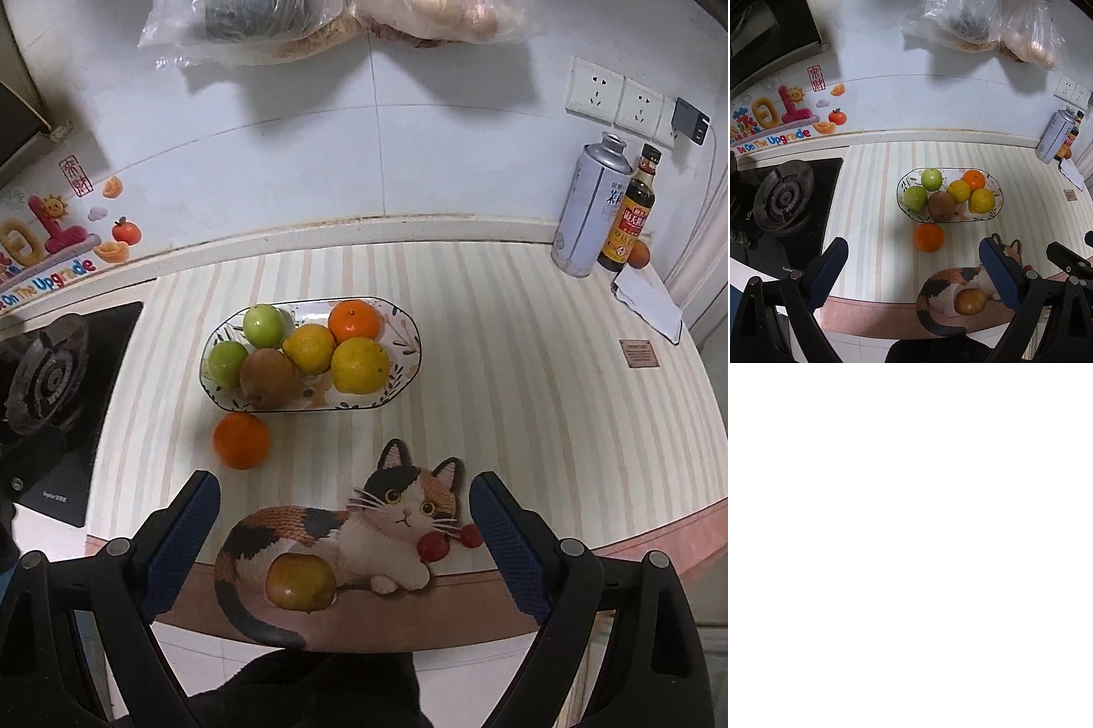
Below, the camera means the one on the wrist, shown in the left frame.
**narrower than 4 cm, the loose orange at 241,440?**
No

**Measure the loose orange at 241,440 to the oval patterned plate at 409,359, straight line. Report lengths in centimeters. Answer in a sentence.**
The vector from the loose orange at 241,440 to the oval patterned plate at 409,359 has a length of 21.0 cm.

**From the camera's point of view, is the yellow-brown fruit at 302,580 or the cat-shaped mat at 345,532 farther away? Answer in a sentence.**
Seen from the camera, of the cat-shaped mat at 345,532 and the yellow-brown fruit at 302,580 the further one is the cat-shaped mat.

